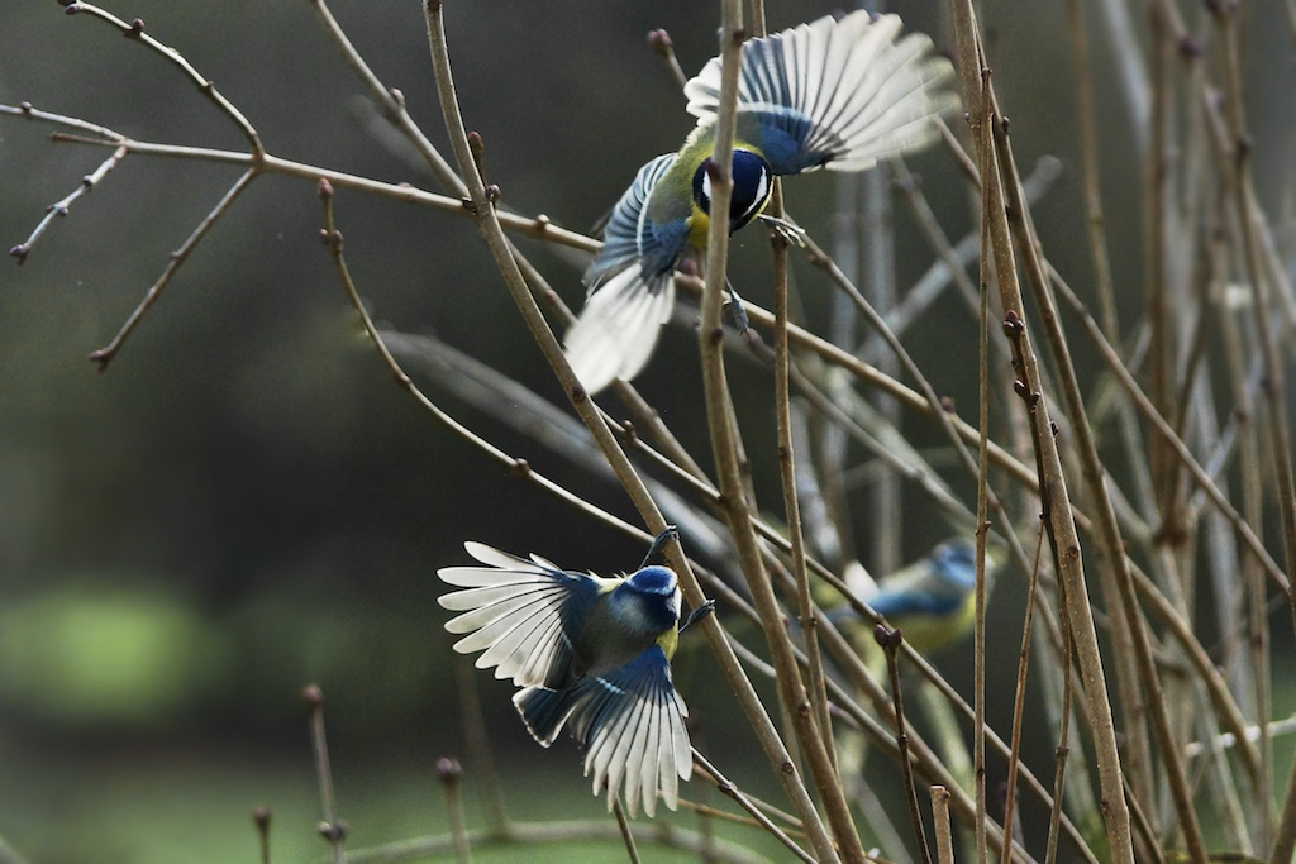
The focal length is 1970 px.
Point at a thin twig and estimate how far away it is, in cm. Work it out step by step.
Position in the image: (172, 270)
Opposite edges: (98, 366), (253, 168)
Apparent span = sqrt((253 - 98)^2 + (366 - 168)^2) = 251 px
Physical span ≈ 8.5 cm
Depth = focal length * physical span / apparent span = 1970 * 8.5 / 251 = 66.7 cm
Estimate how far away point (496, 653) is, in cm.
60.8
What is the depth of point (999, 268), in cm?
58.0
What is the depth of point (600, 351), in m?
0.505
